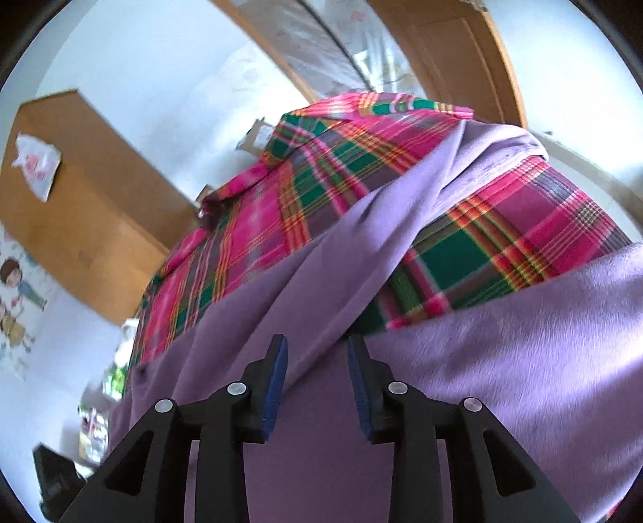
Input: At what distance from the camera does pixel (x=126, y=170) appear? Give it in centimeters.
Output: About 94.0 centimeters
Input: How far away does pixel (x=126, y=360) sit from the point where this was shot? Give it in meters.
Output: About 0.798 meters
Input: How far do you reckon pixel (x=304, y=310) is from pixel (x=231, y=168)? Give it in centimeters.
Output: About 146.7 centimeters
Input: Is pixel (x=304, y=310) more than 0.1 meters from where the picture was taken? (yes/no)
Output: Yes
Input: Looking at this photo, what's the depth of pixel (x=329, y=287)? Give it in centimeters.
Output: About 15.8 centimeters
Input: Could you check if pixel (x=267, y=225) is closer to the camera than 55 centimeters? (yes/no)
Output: Yes
